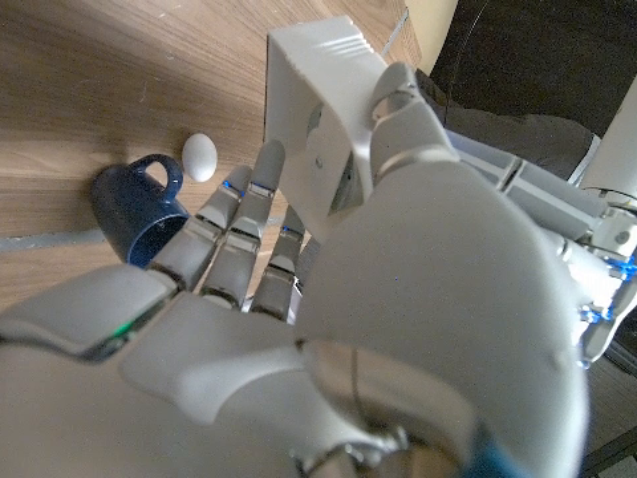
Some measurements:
1. Would the horizontal pixel coordinate of the centre be larger than that of the ball?
A. yes
B. no
A. yes
2. To get the ball centred in the shot as soon as possible, should the camera turn left or right?
A. left
B. right
A. left
3. After flipping this image so left swaps with right, is the dark blue mug on the right or left?
A. right
B. left
A. right
